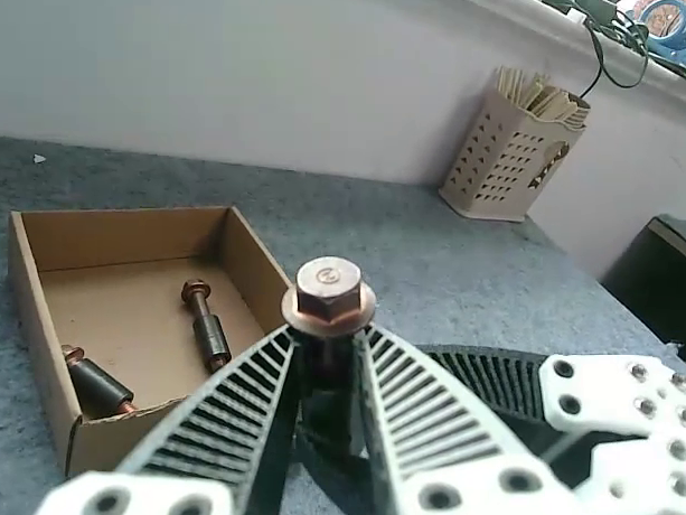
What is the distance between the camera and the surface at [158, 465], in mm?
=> The surface at [158, 465] sits about 84 mm away.
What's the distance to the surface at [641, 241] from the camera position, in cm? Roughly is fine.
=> It's 106 cm away.
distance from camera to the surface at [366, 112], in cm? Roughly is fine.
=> That's 57 cm.
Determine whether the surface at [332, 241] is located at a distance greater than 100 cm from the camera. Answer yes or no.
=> No
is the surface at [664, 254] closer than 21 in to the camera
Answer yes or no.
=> No
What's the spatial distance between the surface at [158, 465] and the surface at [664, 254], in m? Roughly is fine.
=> Somewhere around 1.26 m.
